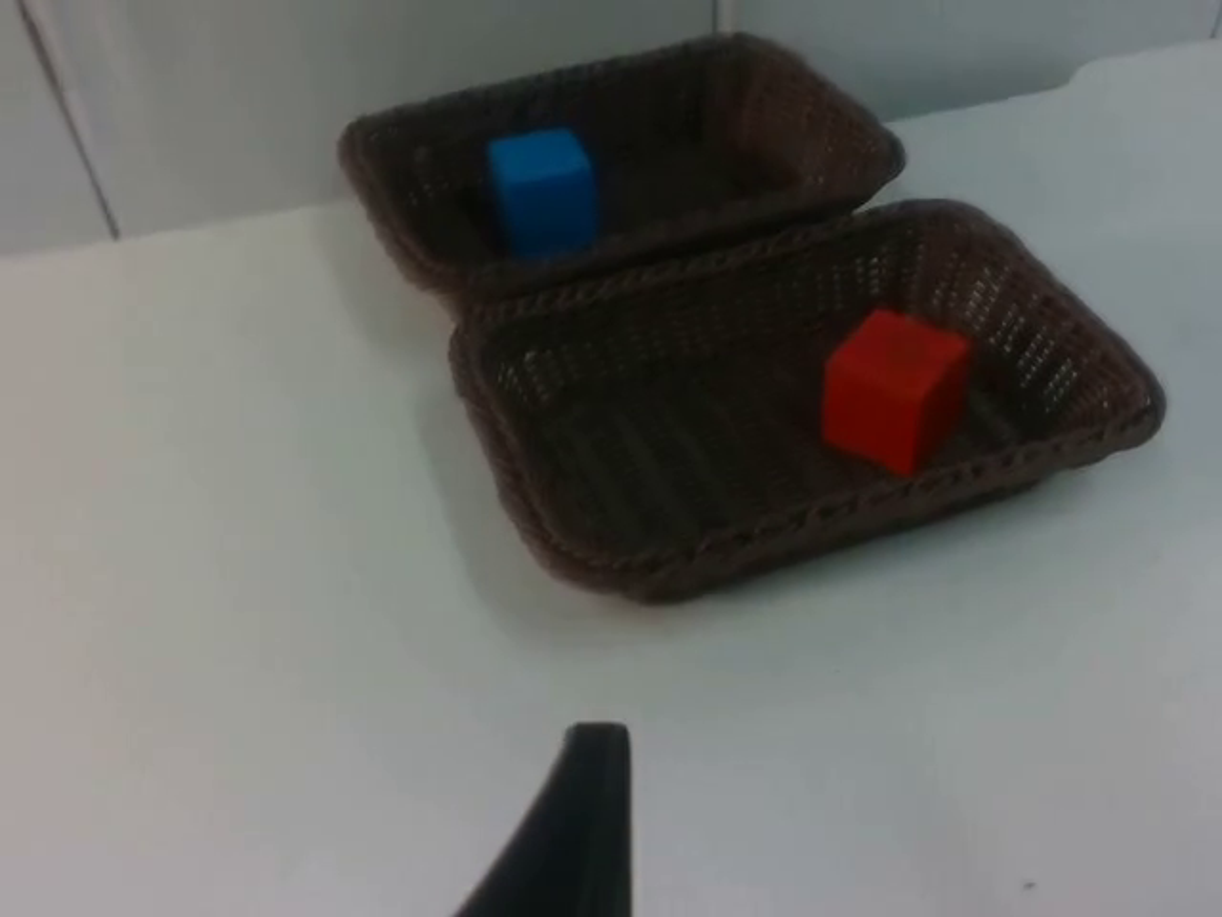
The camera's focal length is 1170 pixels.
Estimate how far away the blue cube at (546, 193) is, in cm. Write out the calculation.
Actual size ≈ 5.8 cm
Edges: (494, 204), (596, 184)
Size in the image = sqrt((596 - 494)^2 + (204 - 184)^2) = 104 px
Depth = focal length * actual size / size in the image = 1170 * 5.8 / 104 = 65.2 cm
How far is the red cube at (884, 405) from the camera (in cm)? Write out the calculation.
Actual size ≈ 6.9 cm
Edges: (862, 457), (922, 321)
Size in the image = sqrt((922 - 862)^2 + (457 - 321)^2) = 149 px
Depth = focal length * actual size / size in the image = 1170 * 6.9 / 149 = 54.2 cm
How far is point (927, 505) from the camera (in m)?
0.485
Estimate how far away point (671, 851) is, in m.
0.439
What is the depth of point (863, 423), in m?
0.547
